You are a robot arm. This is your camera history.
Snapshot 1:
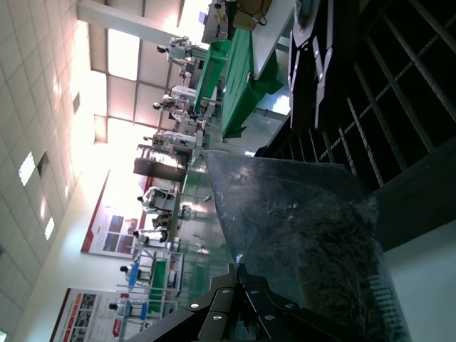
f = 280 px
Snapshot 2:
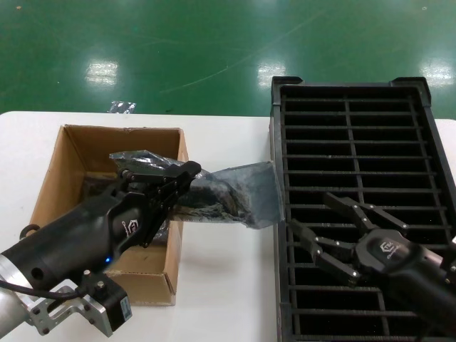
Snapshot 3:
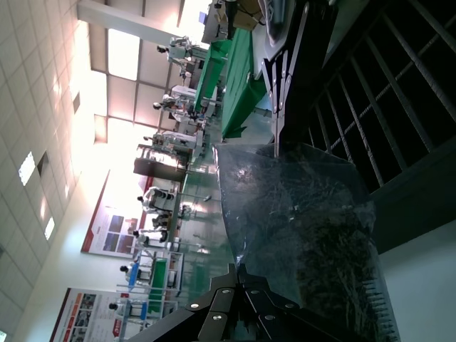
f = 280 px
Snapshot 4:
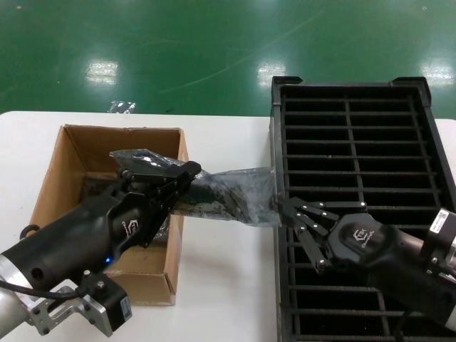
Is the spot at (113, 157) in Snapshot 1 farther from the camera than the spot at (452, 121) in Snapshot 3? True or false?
True
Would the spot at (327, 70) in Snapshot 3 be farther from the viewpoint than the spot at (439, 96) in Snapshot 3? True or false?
True
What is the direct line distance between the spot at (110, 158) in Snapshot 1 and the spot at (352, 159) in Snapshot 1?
8.66 metres
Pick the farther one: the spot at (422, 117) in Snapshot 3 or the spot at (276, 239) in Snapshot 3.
The spot at (422, 117) in Snapshot 3
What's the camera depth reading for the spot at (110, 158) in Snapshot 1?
8.29 metres
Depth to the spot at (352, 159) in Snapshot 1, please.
0.43 metres
